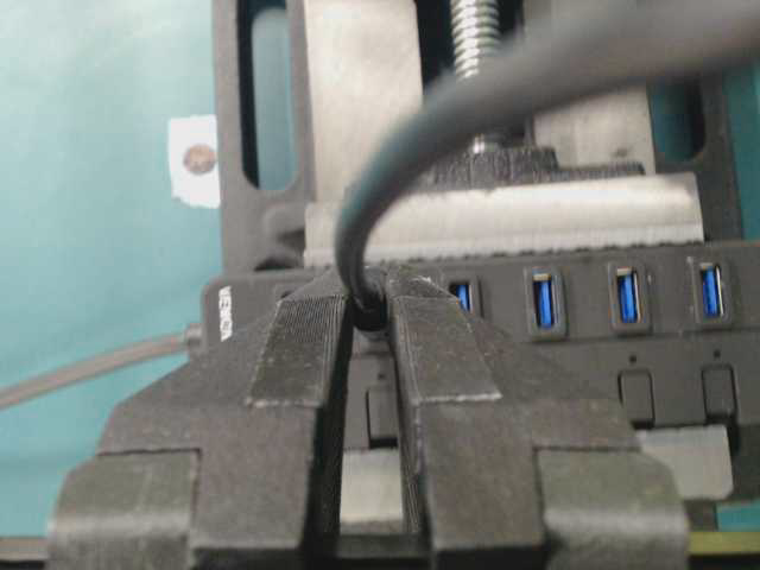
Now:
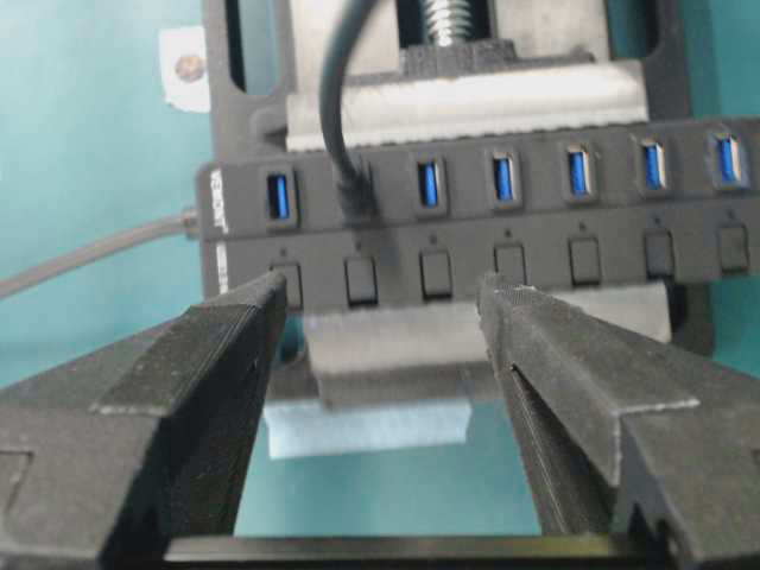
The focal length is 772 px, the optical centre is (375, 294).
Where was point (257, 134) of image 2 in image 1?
[270, 234]
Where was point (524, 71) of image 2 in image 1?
[567, 183]
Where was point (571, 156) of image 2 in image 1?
[621, 278]
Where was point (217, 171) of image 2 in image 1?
[227, 289]
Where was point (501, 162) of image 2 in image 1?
[542, 283]
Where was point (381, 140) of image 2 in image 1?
[409, 256]
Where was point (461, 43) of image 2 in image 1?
[497, 149]
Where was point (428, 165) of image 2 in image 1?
[461, 285]
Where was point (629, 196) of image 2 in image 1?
[686, 325]
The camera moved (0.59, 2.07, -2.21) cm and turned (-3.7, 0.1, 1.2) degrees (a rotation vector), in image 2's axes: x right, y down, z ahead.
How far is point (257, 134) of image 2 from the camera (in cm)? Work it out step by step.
Match in image 1: (270, 234)
Lens distortion: small
With the camera's turn undone = (270, 234) rotated by (3.7, -0.1, -1.2) degrees = (266, 186)
Disparity in y = 186 - 134 = 52 px
Pixels from centre = 186 - 294 = -108 px
Depth = (focal length × move down - pixels from centre × move ahead) / disparity = (772 × 2.07 - (-108) × (-2.21)) / 52 = (1598.04 - 238.68) / 52 = 1359.36 / 52 = 26.1 cm
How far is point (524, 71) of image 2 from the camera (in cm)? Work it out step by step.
Match in image 1: (567, 183)
Lens distortion: small
With the camera's turn undone = (567, 183) rotated by (3.7, -0.1, -1.2) degrees = (565, 128)
Disparity in y = 128 - 71 = 57 px
Pixels from centre = 128 - 294 = -166 px
Depth = (focal length × move down - pixels from centre × move ahead) / disparity = (772 × 2.07 - (-166) × (-2.21)) / 57 = (1598.04 - 366.86) / 57 = 1231.18 / 57 = 21.6 cm
